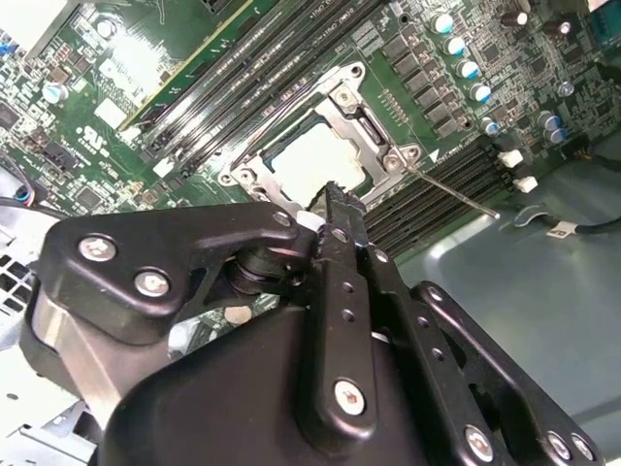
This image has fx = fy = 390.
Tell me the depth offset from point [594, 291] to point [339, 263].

about -67 mm

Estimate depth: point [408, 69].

about 190 mm

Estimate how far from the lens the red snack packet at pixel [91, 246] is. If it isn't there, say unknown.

unknown

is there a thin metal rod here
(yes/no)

yes

